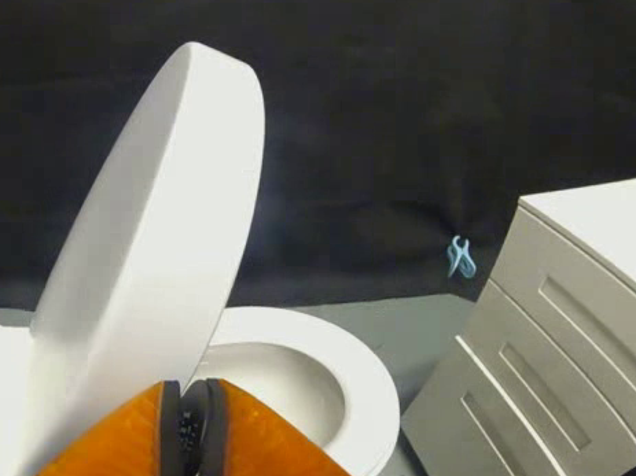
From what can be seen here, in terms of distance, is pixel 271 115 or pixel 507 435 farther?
pixel 271 115

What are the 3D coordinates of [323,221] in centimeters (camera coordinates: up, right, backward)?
(5.6, 1.8, -134.5)

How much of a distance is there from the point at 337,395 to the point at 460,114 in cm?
105.3

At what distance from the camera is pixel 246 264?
136.2 centimetres

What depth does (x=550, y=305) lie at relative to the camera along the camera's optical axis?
532mm

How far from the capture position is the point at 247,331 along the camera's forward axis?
56.1cm

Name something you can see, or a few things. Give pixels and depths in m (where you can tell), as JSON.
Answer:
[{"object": "bowl", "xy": [363, 382], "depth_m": 0.517}, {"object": "toilet lid", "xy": [155, 224]}]

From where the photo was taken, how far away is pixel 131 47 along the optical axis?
830 millimetres

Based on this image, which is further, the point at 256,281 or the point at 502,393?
the point at 256,281

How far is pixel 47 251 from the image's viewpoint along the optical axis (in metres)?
1.104

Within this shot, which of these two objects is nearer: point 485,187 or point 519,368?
point 519,368

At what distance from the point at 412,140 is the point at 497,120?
0.333 m

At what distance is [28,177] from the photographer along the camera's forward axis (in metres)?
0.943

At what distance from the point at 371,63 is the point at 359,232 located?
60.4 centimetres

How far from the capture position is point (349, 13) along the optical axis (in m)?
0.955

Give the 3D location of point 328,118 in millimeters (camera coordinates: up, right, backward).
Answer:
(353, 39, -1127)

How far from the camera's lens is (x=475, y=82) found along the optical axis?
1.200m

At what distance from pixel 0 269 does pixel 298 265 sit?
0.948 metres
